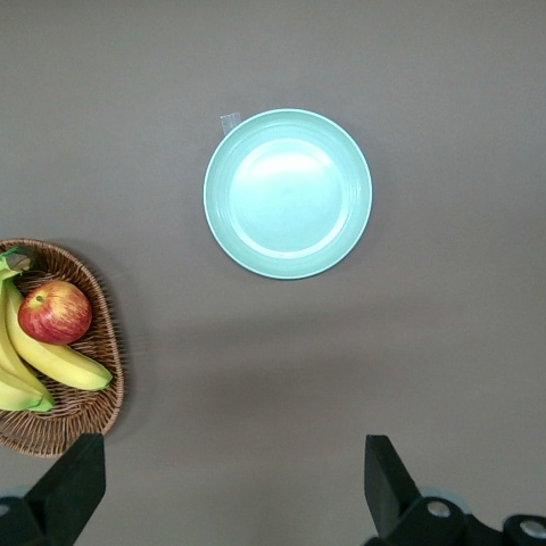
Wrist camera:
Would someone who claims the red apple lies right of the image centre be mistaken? Yes.
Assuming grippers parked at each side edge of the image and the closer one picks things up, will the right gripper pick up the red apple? No.
